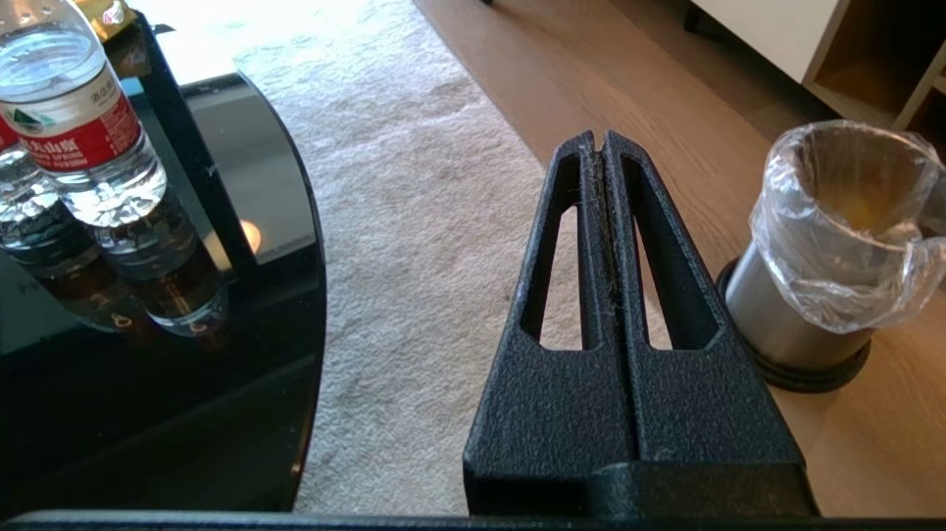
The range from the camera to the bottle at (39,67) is three hundred fifty-seven millimetres.
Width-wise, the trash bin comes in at two hundred four millimetres.
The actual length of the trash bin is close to three hundred sixty-seven millimetres.
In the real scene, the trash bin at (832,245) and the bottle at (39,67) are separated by six hundred seventy-nine millimetres, point to point.
